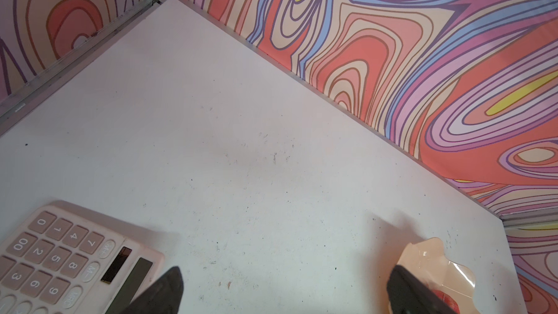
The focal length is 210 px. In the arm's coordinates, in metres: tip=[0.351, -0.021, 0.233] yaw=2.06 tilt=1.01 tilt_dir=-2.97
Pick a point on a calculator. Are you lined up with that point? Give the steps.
Calculator: at (66, 272)
Where the gripper would land, going straight down: (204, 278)
Error right in the picture ≈ -0.135 m
Error up in the picture ≈ 0.007 m
Picture right, in the arm's axes = (cos(yaw), sin(yaw)) = (cos(2.06), sin(2.06)) = (-0.470, 0.883)
Picture up, in the arm's axes = (-sin(yaw), cos(yaw)) = (-0.883, -0.470)
Move = error right · picture right + error up · picture up = -0.135 · (-0.470, 0.883) + 0.007 · (-0.883, -0.470) = (0.057, -0.122) m
Target = tip + move = (0.351, -0.021) + (0.057, -0.122) = (0.408, -0.143) m
Distance to move = √(0.057² + (-0.122)²) = 0.135 m
Lined up (within 0.02 m)? 0.135 ≥ 0.02, so no
